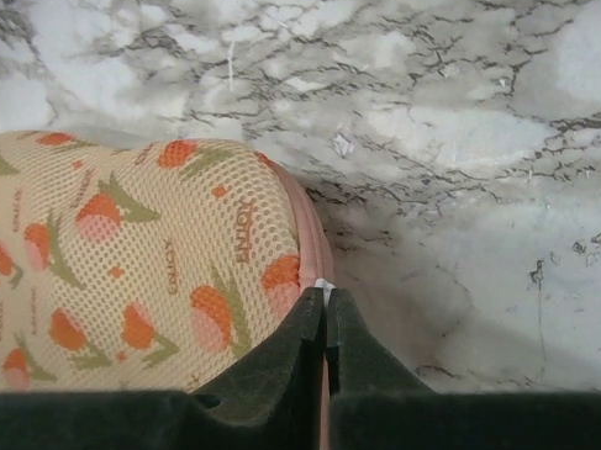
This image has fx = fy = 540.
Q1. depth of the point at 186,229
A1. About 19.0 cm from the camera.

Q2. hey which is further back, the point at 269,4 or the point at 74,121
A2. The point at 74,121 is further.

Q3. Find the distance between the point at 468,280 and the camera.
A3. Around 20.4 cm.

